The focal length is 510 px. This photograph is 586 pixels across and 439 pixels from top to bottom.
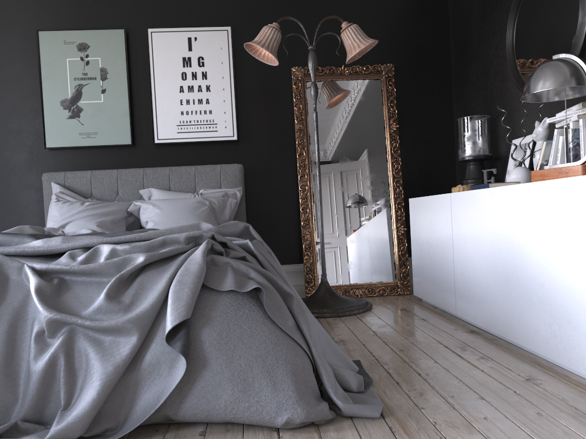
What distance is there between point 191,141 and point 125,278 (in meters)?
2.85

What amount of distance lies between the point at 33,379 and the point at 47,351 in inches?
4.2

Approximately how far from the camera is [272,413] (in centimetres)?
183

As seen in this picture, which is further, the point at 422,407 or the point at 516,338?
the point at 516,338

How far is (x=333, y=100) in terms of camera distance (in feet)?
15.8

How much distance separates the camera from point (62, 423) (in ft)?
5.87

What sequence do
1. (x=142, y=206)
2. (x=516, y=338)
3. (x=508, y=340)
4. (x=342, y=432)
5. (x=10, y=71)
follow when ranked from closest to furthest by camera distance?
1. (x=342, y=432)
2. (x=516, y=338)
3. (x=508, y=340)
4. (x=142, y=206)
5. (x=10, y=71)

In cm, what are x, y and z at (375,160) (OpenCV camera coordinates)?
(78, -66, 479)

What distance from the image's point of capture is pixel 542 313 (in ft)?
7.97

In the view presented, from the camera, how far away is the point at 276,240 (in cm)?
484

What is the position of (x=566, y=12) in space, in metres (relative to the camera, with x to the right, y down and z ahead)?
(1.67, -1.33, 3.11)

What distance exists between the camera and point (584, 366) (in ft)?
7.02

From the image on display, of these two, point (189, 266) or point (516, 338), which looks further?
point (516, 338)

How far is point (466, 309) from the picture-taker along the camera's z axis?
10.9 ft

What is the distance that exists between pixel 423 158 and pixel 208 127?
2086 mm

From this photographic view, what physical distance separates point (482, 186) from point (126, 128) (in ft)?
10.5

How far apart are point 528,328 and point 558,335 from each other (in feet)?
0.85

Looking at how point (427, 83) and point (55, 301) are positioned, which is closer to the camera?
point (55, 301)

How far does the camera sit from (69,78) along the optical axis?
15.1 ft

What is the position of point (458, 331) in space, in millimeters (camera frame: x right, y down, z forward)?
(1048, 643, 3209)

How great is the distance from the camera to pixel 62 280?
6.87ft

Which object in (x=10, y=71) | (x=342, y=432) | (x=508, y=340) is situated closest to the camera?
(x=342, y=432)

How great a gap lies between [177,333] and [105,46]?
364cm
